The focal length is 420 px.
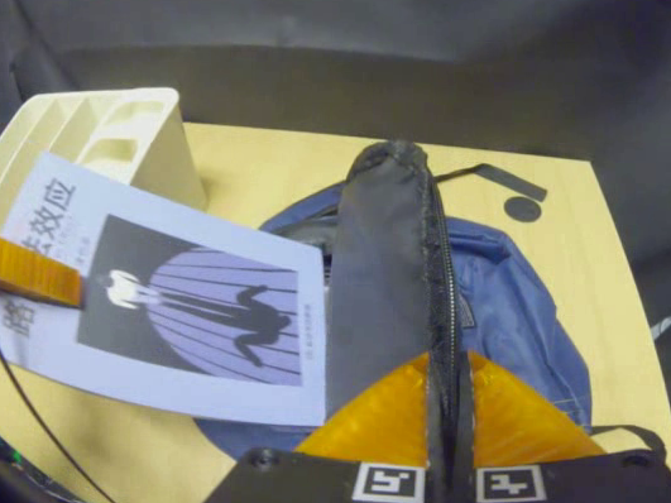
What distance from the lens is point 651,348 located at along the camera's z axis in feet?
1.316

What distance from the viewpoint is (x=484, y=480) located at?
0.069 meters

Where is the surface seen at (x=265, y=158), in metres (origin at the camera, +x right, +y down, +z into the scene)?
(-0.129, -0.184, 0.726)

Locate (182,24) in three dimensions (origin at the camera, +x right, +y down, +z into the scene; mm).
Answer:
(-315, -448, 628)

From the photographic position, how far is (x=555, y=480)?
63mm

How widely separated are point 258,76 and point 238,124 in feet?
0.455

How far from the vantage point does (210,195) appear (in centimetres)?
67.0

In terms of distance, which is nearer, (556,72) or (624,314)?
(624,314)

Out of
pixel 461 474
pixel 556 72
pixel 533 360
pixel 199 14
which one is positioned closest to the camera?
pixel 461 474

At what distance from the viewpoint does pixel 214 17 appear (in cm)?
60.3

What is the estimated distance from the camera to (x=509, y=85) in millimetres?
553

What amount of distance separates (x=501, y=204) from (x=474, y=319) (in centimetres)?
26.9

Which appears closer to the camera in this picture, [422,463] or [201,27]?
[422,463]

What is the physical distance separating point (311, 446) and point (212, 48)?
2.473 ft

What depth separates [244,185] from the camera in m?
0.682

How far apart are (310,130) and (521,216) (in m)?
0.424

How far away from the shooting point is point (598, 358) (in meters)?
0.410

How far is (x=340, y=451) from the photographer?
9.0 centimetres

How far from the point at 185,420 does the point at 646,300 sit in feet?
3.426

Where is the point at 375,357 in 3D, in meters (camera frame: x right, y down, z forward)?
(0.015, 0.049, 0.166)

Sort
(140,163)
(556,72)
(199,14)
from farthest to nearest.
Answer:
(199,14) → (556,72) → (140,163)

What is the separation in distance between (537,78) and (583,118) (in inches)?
4.49
